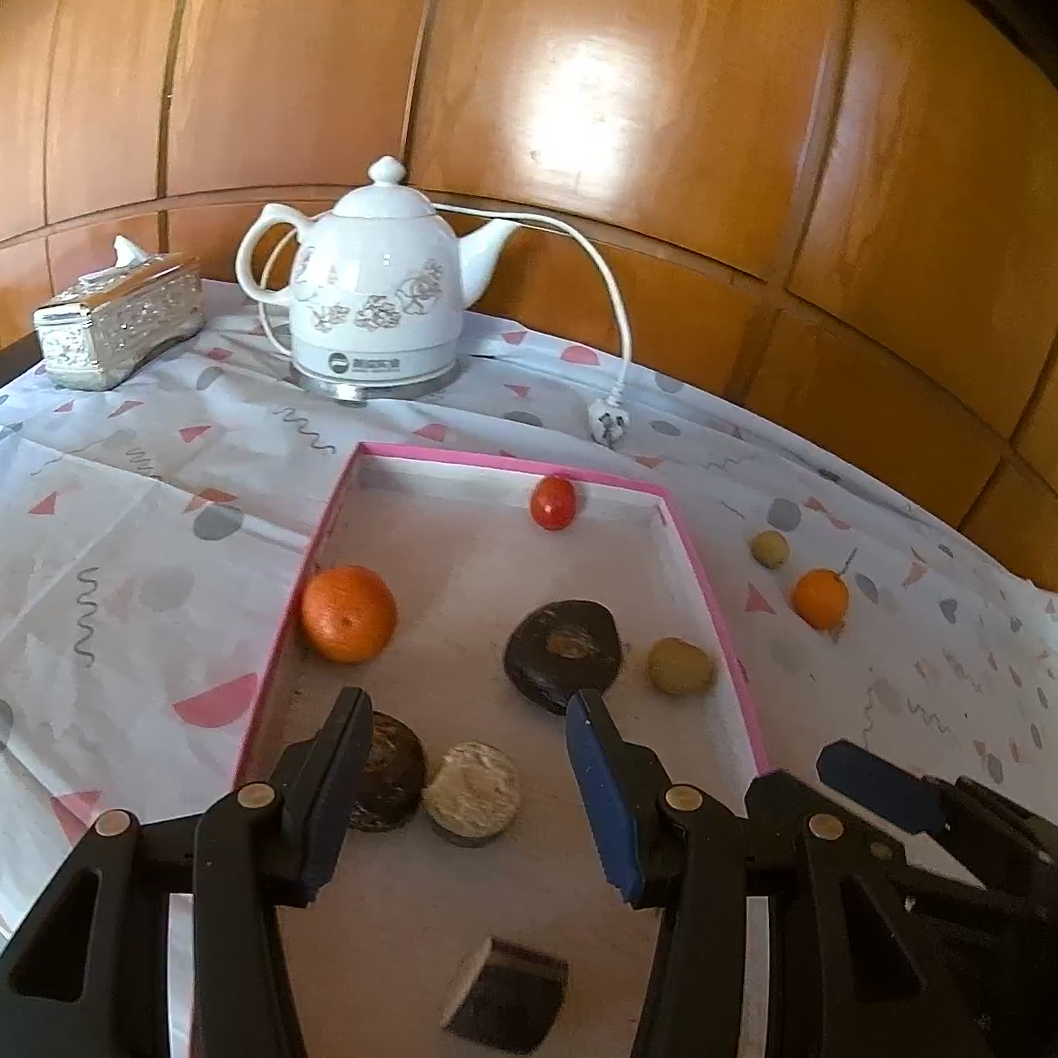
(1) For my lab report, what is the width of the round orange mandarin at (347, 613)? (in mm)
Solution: roughly 39 mm
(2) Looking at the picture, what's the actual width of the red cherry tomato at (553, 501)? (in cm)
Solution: 2.8 cm
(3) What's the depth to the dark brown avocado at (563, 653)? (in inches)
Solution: Estimated at 7.5 in.
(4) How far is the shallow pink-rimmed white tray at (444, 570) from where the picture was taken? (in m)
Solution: Looks like 0.248 m.
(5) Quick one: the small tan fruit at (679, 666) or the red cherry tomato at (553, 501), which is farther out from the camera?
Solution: The red cherry tomato is the more distant one.
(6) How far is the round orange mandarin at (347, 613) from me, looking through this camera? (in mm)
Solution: Roughly 181 mm.
